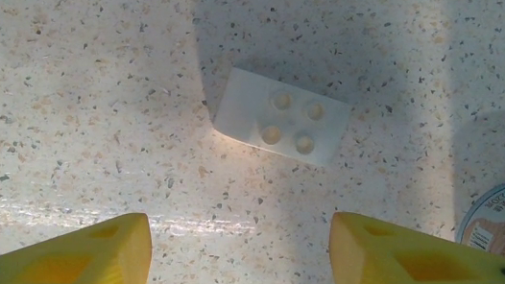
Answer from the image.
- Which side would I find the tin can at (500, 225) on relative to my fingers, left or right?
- Right
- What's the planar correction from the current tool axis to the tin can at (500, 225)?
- 0.132 m right, 0.070 m down
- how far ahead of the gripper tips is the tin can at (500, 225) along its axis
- 0.071 m
